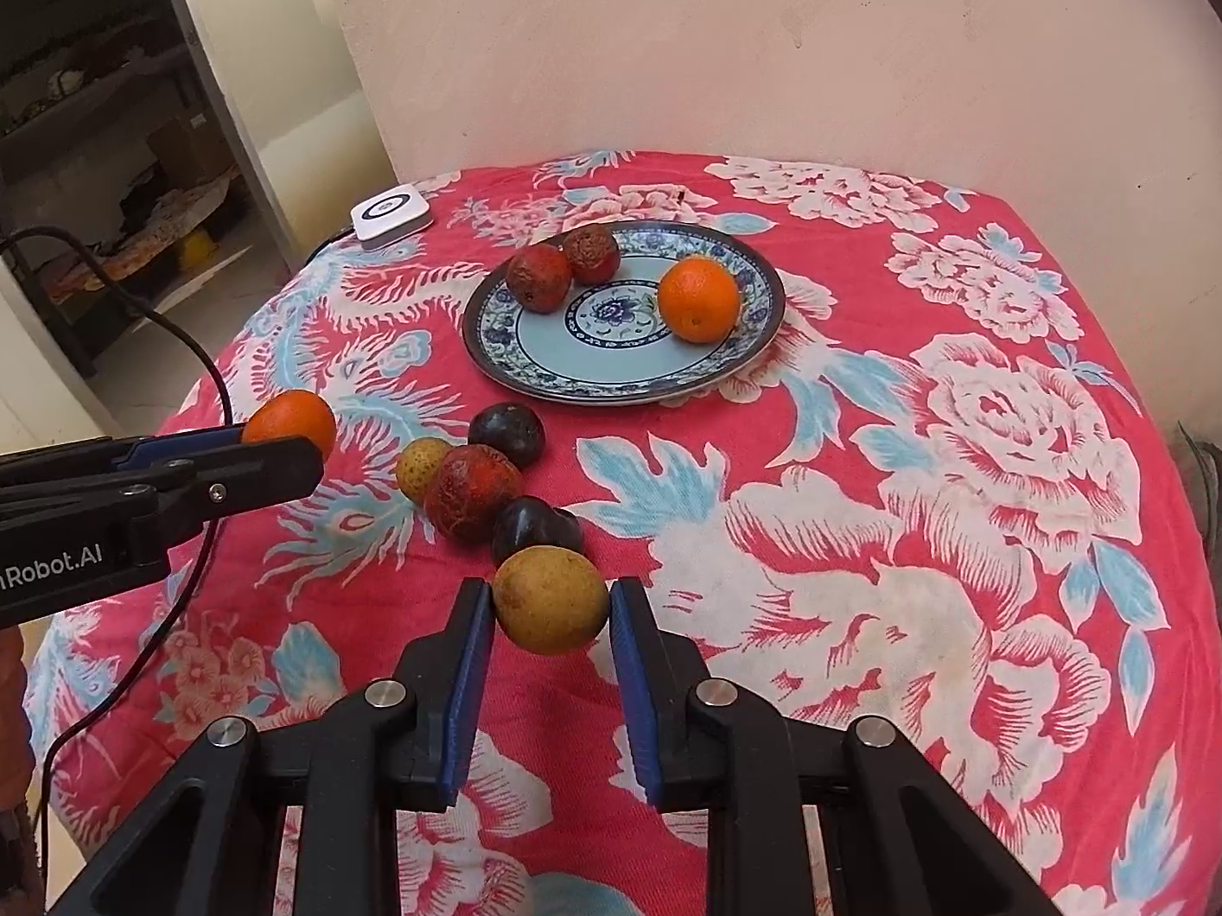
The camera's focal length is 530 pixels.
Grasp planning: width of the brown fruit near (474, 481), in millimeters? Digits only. 23
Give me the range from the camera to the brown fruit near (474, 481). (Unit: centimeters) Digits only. 15.9
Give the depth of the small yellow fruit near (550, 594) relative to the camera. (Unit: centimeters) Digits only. 11.2
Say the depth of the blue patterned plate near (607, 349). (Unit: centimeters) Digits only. 22.6
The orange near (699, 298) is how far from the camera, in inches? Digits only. 7.7
